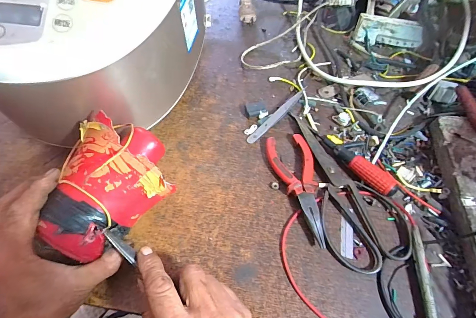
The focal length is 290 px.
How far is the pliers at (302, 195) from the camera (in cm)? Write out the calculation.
Edge pixels: (269, 137), (324, 248)
Real size parallel to the image plane ≈ 15.0 cm
Size in the image = sqrt((324 - 269)^2 + (248 - 137)^2) = 124 px
Distance = focal length * real size / size in the image = 290 * 15.0 / 124 = 35.1 cm
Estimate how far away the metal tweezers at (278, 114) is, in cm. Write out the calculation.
Edge pixels: (247, 142), (303, 91)
Real size parallel to the image plane ≈ 10.8 cm
Size in the image = sqrt((303 - 247)^2 + (142 - 91)^2) = 76 px
Distance = focal length * real size / size in the image = 290 * 10.8 / 76 = 41.2 cm
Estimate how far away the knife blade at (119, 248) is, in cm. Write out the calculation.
Edge pixels: (104, 230), (136, 263)
Real size parallel to the image plane ≈ 4.2 cm
Size in the image = sqrt((136 - 104)^2 + (263 - 230)^2) = 46 px
Distance = focal length * real size / size in the image = 290 * 4.2 / 46 = 26.5 cm
